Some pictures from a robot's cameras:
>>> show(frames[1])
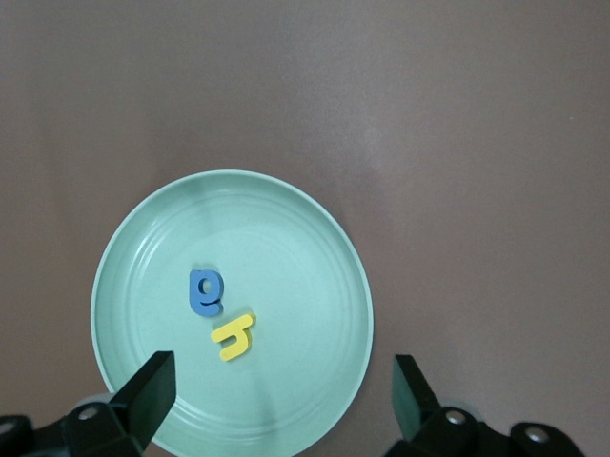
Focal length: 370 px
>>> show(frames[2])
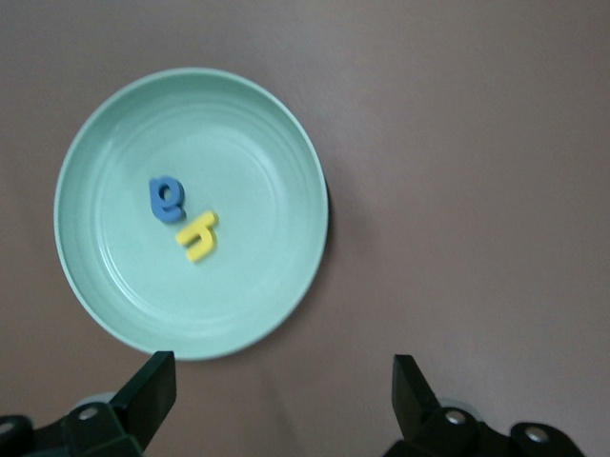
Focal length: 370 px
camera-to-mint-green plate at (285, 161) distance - 26.2 centimeters.
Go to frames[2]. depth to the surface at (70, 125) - 29.8 centimeters.
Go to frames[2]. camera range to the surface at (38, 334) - 29.6 centimeters.
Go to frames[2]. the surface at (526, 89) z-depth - 24.9 centimeters.
